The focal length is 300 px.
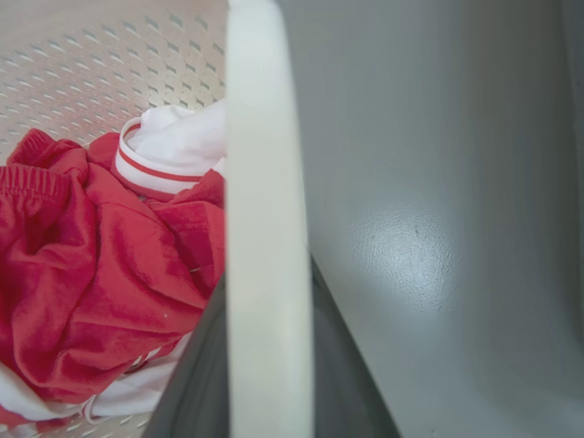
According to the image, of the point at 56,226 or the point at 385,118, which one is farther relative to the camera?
the point at 385,118

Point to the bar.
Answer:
(264, 213)

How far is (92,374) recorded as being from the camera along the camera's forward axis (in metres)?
0.134

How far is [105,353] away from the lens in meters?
0.134

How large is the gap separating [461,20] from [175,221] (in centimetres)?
19.1

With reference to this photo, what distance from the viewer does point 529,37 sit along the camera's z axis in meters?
0.164

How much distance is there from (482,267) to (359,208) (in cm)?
6.8

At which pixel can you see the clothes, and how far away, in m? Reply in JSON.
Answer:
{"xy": [71, 273], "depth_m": 0.131}

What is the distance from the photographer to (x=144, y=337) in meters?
0.137

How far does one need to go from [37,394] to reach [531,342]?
9.62 inches

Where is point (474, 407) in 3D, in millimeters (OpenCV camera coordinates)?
(92, 94, 156)

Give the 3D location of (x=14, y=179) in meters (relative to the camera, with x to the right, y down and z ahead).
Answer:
(-0.127, -0.018, 0.122)

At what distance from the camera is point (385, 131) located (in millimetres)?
176

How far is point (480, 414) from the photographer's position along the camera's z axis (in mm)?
155

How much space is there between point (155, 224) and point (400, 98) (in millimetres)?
151

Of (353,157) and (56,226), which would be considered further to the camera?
(353,157)

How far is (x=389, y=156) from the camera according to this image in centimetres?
17.5

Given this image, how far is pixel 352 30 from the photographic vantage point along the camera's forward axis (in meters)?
0.185
